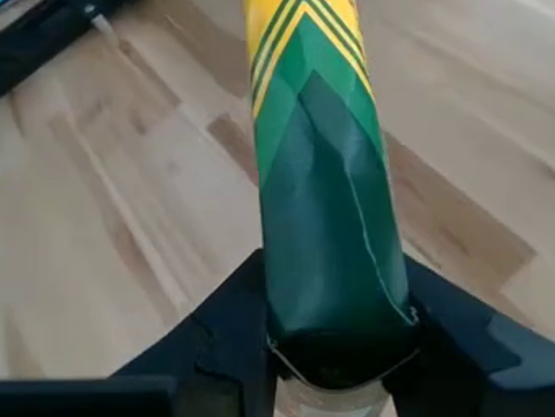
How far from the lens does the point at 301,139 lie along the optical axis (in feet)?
0.283

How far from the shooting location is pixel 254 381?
68 mm

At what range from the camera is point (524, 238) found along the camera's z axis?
0.909 ft

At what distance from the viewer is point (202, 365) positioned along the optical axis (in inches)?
2.42

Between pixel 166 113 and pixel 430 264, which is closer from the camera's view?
pixel 430 264

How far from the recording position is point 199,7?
48.0cm

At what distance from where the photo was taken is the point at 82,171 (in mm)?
425

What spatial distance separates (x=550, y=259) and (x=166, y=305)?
0.723 ft

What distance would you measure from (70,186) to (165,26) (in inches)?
6.84

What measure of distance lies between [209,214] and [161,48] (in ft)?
0.634

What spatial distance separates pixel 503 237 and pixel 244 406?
0.825 ft

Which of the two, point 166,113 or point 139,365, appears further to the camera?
point 166,113

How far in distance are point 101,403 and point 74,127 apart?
460 millimetres

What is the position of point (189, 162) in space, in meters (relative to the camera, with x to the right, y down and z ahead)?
(-0.064, -0.034, 0.388)

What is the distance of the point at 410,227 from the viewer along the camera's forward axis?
303 millimetres

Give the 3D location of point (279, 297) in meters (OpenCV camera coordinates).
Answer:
(0.000, 0.013, 0.079)

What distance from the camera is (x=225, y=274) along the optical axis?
33.1cm

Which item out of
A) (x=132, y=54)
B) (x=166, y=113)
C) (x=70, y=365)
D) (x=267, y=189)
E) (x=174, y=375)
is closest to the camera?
(x=174, y=375)

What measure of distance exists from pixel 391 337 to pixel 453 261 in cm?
22.0

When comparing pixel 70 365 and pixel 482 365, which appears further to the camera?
pixel 70 365

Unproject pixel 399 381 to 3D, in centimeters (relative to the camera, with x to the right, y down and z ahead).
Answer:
(2.0, 2.8, 8.7)

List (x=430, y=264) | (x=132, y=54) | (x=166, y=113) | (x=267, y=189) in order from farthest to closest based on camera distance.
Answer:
(x=132, y=54) > (x=166, y=113) > (x=430, y=264) > (x=267, y=189)

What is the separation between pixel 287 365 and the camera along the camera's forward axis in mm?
83
